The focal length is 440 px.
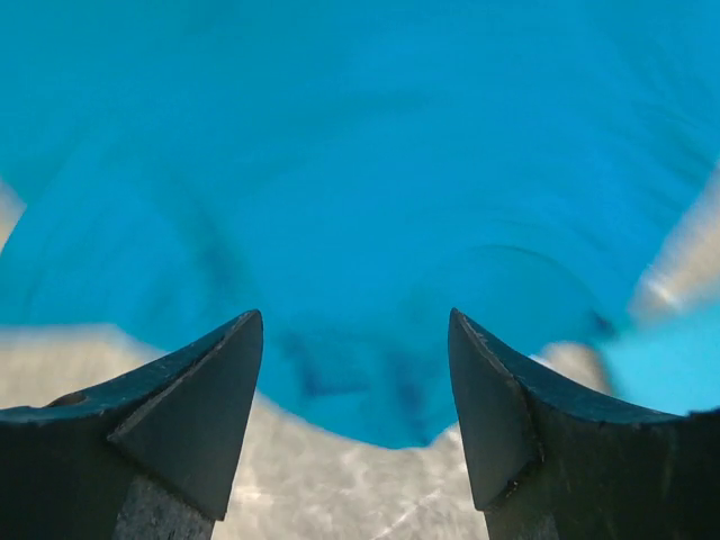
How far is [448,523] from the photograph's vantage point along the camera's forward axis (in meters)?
0.331

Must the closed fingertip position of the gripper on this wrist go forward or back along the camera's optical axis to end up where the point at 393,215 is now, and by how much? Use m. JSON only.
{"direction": "forward", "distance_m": 0.140}

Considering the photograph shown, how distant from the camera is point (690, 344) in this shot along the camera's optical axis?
30.4 centimetres

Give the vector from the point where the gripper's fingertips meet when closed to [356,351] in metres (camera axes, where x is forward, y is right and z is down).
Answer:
(0.151, -0.003, 0.038)

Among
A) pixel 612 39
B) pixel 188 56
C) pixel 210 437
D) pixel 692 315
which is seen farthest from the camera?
pixel 692 315

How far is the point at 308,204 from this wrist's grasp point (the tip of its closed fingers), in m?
0.148

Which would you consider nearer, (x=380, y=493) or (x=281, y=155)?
(x=281, y=155)

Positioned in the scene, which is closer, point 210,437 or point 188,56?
point 210,437

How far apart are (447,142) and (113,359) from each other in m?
0.257

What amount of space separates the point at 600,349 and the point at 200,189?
0.961 feet

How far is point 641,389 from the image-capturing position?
1.003 ft

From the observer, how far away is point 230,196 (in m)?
0.274

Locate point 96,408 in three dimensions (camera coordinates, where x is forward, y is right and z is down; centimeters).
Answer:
(6.8, -4.2, 2.2)

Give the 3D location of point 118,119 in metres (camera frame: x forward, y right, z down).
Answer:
(0.260, -0.148, -0.088)

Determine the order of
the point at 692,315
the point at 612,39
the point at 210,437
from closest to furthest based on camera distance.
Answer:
the point at 210,437
the point at 612,39
the point at 692,315

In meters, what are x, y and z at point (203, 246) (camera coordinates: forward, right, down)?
(0.277, -0.104, -0.013)

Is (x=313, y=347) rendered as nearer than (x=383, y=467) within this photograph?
Yes

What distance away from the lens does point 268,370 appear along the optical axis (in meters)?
0.295

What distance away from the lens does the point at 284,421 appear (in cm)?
30.3

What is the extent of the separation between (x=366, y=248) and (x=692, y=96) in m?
0.248

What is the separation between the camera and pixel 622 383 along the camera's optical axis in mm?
306

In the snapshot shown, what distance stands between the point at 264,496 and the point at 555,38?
1.201ft

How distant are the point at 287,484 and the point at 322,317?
0.124m

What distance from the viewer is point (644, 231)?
31.1 centimetres

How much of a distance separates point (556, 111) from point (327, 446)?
27.5 centimetres

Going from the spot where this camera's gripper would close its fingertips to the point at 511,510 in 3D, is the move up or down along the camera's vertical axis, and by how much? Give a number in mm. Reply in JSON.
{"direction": "down", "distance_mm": 27}

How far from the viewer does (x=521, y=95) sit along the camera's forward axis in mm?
286
